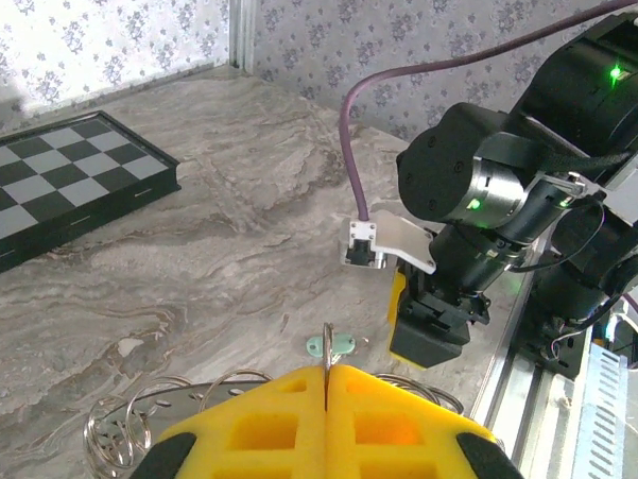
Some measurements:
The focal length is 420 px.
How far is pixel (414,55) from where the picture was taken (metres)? Depth: 0.762 metres.
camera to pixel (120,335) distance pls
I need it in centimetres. Pixel (120,335) sits about 38.9 centimetres away.
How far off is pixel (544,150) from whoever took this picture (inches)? Roughly 9.2 inches.
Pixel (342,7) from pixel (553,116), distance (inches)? I get 25.7 inches.
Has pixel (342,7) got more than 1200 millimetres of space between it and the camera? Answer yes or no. no
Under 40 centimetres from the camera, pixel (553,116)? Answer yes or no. yes
